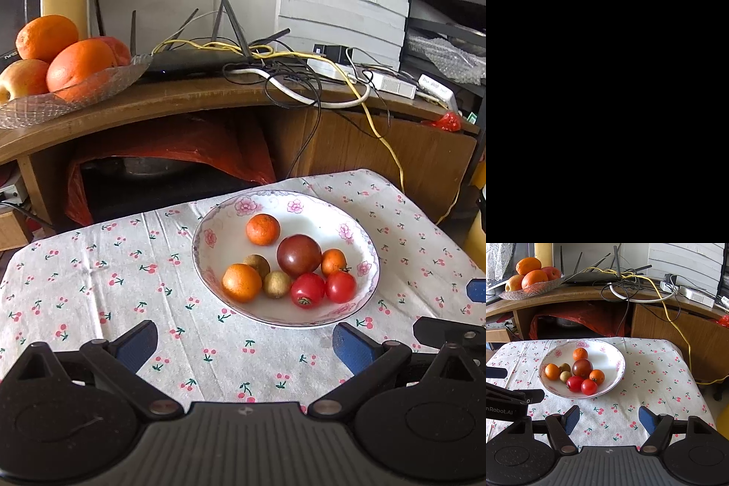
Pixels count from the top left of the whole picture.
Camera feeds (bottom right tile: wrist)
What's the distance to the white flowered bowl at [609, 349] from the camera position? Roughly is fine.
about 0.33 m
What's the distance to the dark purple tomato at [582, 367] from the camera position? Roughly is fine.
about 0.26 m
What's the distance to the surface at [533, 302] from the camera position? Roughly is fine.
about 0.34 m
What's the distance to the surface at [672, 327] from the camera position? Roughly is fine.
about 0.36 m
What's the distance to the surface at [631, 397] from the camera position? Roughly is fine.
about 0.26 m
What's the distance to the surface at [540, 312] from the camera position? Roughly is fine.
about 0.46 m
